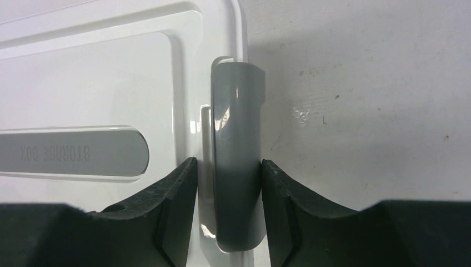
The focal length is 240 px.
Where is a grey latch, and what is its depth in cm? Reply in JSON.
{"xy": [236, 139], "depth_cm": 13.2}
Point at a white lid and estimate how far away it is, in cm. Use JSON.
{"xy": [83, 72], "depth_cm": 17.3}
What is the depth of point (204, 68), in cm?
14.3
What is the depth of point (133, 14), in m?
0.16
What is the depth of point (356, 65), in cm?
25.0
